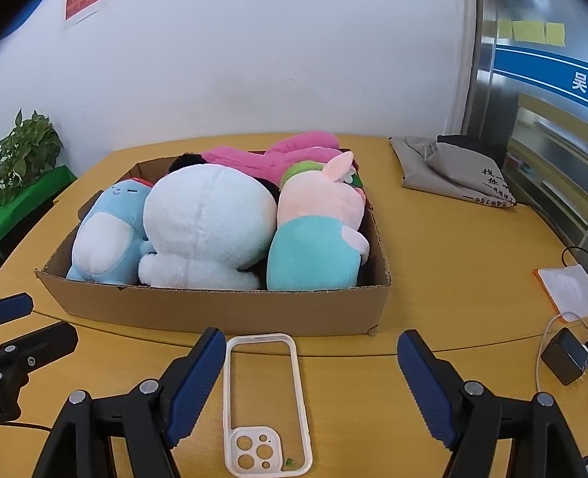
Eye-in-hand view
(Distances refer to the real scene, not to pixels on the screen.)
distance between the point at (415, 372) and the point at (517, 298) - 36cm
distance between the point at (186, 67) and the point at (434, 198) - 87cm
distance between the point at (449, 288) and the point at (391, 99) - 72cm
